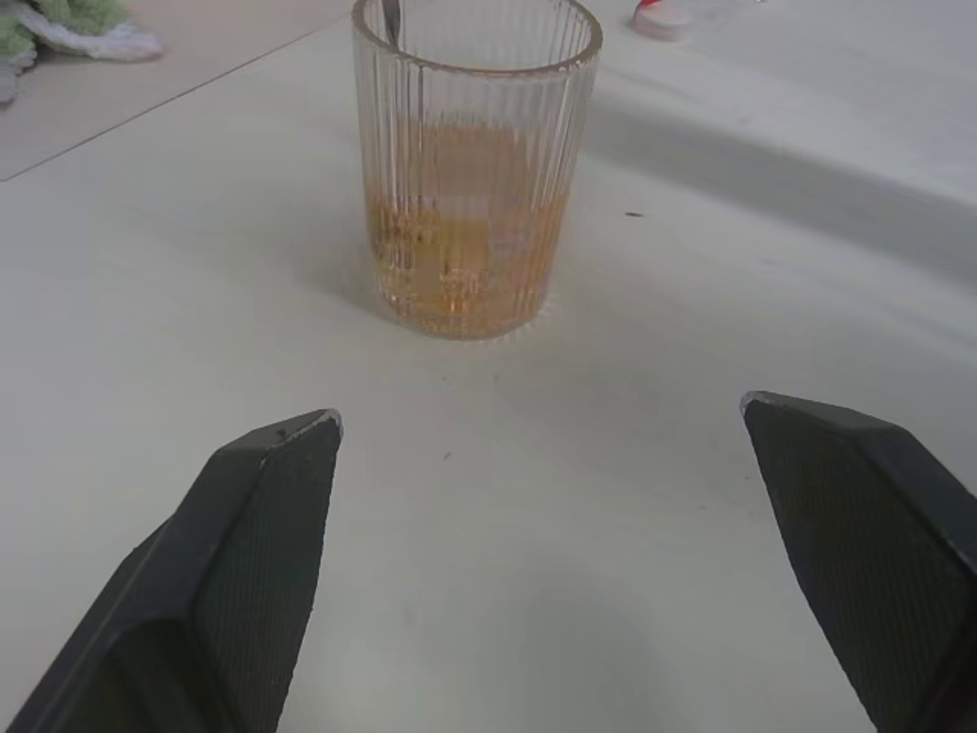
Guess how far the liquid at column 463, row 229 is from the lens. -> approximately 18.2 cm
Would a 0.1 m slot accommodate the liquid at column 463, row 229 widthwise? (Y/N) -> Y
